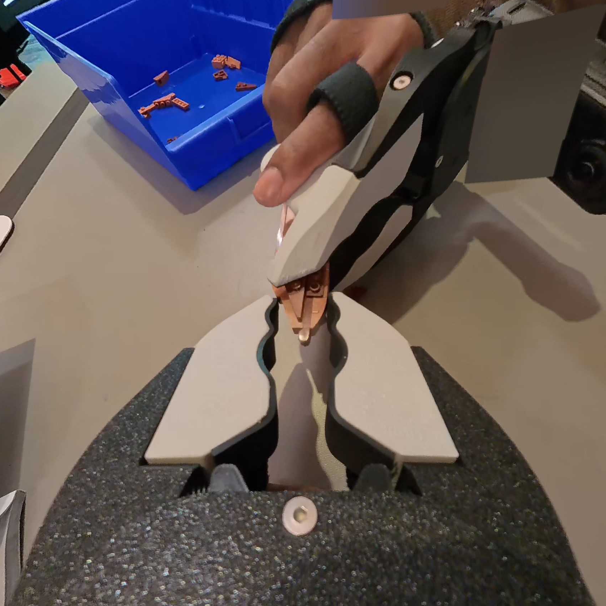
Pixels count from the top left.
Q: Could you estimate how far point column 271, row 469 is from the camera?
a. 85 millimeters b. 156 millimeters
A: b
Q: If I drew a straight line from point column 394, row 347 to point column 456, row 426, how long would it be?
a. 31 millimeters b. 20 millimeters
A: a
Q: is point column 394, row 347 behind point column 456, row 426 depth-wise
a. No b. Yes
A: b
Q: Camera distance of point column 102, row 82?
a. 884 millimeters b. 452 millimeters c. 1727 millimeters d. 231 millimeters
A: d
Q: Could you estimate how far point column 319, row 216 is from the camera?
a. 59 millimeters b. 121 millimeters c. 247 millimeters
A: b
Q: Is point column 21, row 534 less than 100 millimeters from the camera?
a. No b. Yes
A: a
Q: Quick one: depth of point column 601, row 144?
a. 885 millimeters b. 237 millimeters c. 458 millimeters d. 123 millimeters
A: d
